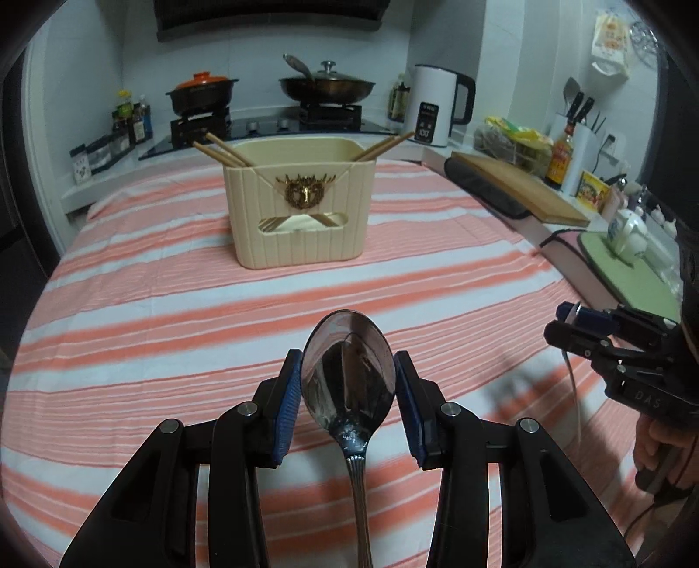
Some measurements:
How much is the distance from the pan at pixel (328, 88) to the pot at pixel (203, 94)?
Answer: 37.4 cm
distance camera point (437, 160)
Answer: 60.6 cm
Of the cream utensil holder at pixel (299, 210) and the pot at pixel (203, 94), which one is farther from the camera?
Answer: the pot
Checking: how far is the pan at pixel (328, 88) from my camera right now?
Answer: 62.3 cm
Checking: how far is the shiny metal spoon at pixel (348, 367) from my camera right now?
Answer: 9.8 cm
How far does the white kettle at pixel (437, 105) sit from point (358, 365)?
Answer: 74.2 cm
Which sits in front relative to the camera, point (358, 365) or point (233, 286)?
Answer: point (358, 365)
